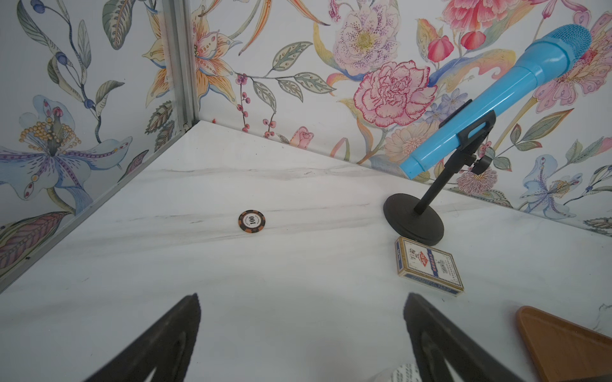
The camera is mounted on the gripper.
To reach the poker chip, the blue microphone would have to move horizontally in the image, toward the left.
Sliding the blue microphone over to the poker chip would move it in the image in this vertical direction: down.
